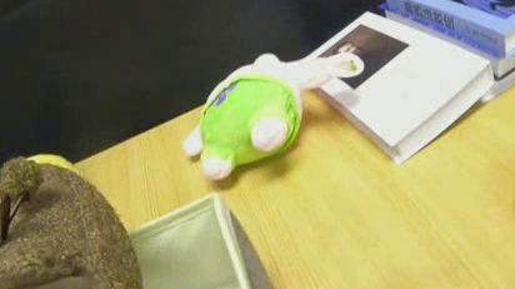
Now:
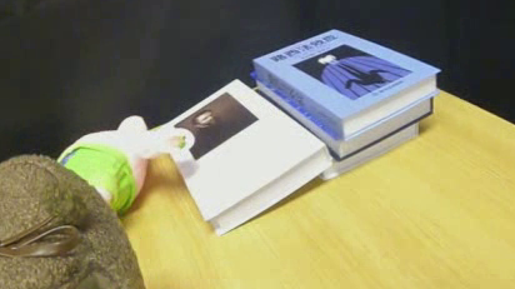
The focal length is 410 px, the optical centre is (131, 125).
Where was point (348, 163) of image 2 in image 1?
[501, 85]
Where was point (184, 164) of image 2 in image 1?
[342, 95]
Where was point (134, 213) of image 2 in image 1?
[295, 150]
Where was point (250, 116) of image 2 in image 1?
[398, 44]
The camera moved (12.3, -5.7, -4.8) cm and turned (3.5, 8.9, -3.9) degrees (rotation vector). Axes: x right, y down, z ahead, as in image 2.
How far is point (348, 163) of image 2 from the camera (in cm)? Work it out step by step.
Match in image 1: (501, 85)
Lens distortion: too large to triangulate
Depth: about 45.1 cm
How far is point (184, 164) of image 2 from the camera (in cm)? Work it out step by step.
Match in image 1: (342, 95)
Lens distortion: too large to triangulate
Depth: about 56.5 cm
